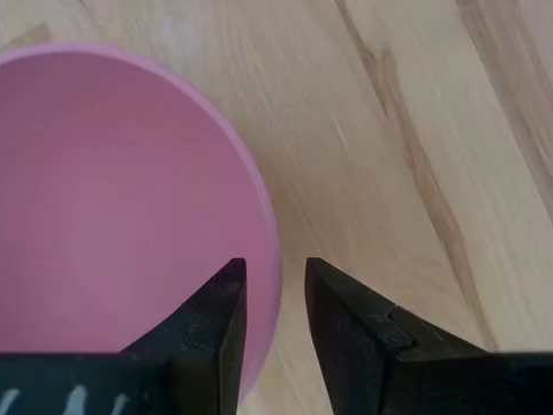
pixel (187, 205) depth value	17.8 centimeters
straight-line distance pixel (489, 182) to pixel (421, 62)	6.2 centimeters
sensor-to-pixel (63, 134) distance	15.8 centimeters
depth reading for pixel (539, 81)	17.1 centimeters
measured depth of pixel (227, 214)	16.7 centimeters
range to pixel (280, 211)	18.3 centimeters
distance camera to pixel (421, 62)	17.5 centimeters
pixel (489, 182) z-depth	17.4 centimeters
